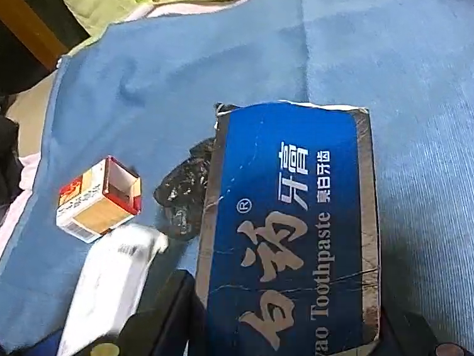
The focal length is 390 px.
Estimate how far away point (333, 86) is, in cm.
30.0
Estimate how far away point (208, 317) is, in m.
0.10
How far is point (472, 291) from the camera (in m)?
0.16
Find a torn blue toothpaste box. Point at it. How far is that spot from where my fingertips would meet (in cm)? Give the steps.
Where the fingertips would meet: at (274, 280), depth ≈ 12.9 cm
Torn blue toothpaste box: at (291, 235), depth ≈ 11.3 cm
Forward = object depth − fingertip depth = 11.3 − 12.9 = -1.6 cm
Right of the fingertips ≈ 0.5 cm
Down from the fingertips ≈ -1.9 cm
Total distance = √(forward² + right² + down²) = √((-1.6)² + 0.5² + (-1.9)²) = 2.5 cm
